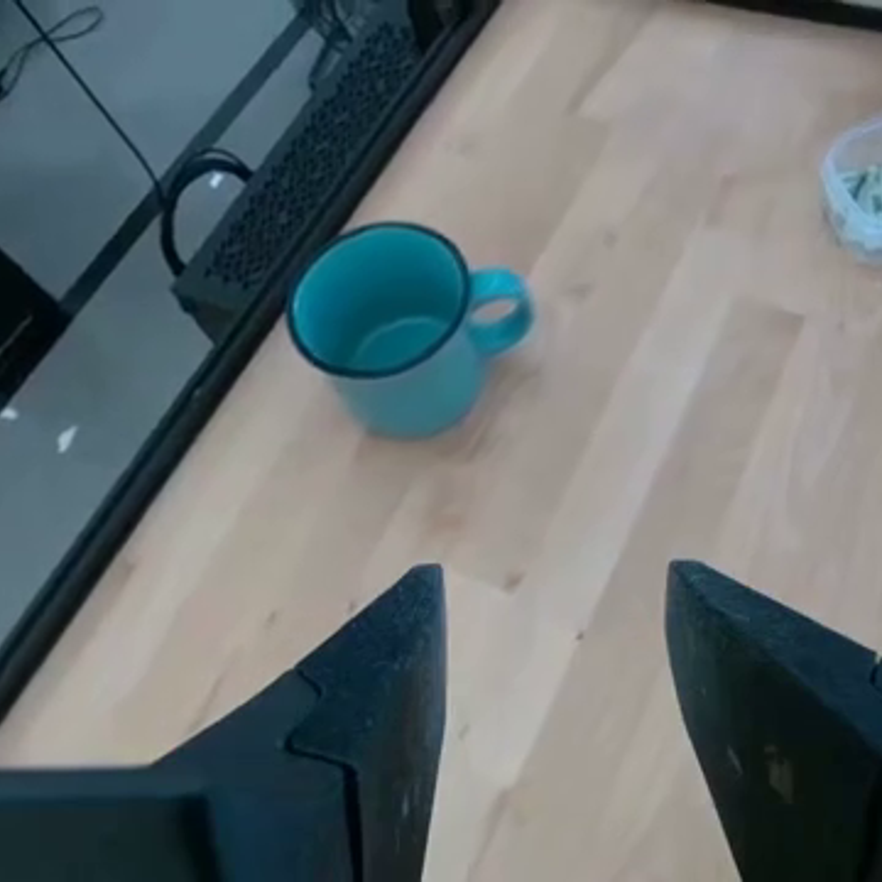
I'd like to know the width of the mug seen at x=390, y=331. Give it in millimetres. ~132 millimetres
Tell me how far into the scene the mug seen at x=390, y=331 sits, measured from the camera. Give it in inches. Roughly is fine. ~21 inches
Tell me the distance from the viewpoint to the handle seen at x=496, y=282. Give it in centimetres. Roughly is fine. ~48 centimetres
